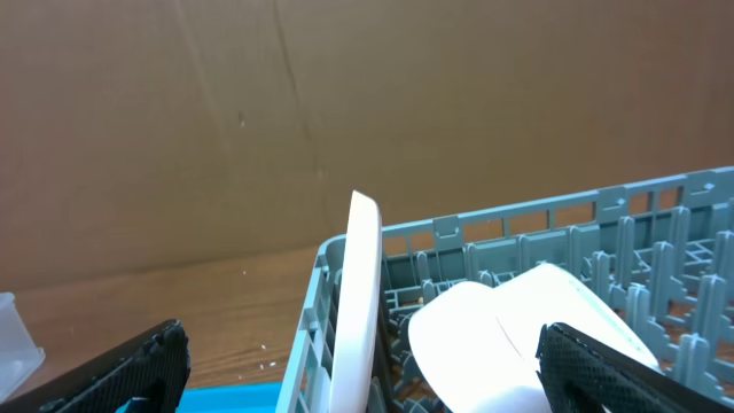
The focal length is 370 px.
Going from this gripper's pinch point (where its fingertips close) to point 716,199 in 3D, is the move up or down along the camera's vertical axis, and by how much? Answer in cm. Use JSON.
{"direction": "up", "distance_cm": 4.1}

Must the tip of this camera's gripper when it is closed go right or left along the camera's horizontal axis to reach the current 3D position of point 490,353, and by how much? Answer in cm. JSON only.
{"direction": "right", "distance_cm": 8.0}

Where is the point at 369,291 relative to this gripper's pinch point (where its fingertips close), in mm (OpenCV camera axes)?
(4, 16, 121)

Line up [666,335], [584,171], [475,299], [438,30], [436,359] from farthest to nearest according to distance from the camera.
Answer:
[584,171] → [438,30] → [666,335] → [475,299] → [436,359]

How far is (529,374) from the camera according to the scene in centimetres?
22.4

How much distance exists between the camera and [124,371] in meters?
0.070

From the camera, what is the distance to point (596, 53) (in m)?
0.535

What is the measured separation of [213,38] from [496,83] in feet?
1.419

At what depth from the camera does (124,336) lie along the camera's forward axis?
0.532 metres

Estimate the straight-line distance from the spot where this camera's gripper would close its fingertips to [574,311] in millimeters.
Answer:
198

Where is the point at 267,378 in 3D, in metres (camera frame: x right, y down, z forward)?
(-0.104, 0.188, 0.402)

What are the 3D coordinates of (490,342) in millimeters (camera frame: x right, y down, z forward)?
(82, 89, 240)

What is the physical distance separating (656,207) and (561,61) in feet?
0.817

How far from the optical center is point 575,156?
0.590 metres

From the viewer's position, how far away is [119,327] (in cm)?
55.7

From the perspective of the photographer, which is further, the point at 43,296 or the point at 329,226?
the point at 43,296

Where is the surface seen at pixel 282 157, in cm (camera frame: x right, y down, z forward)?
(-13.6, -7.9, 62.5)

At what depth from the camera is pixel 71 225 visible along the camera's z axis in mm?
711

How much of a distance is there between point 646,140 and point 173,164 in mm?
775

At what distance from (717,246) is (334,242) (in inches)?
14.36

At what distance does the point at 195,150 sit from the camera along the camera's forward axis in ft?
2.073

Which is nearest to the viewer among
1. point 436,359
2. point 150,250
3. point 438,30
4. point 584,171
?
point 436,359

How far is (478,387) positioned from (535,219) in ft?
0.857

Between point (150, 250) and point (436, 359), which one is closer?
point (436, 359)

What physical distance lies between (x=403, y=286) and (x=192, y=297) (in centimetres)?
35.2

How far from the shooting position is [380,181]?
62.8 cm

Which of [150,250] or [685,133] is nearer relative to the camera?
[685,133]
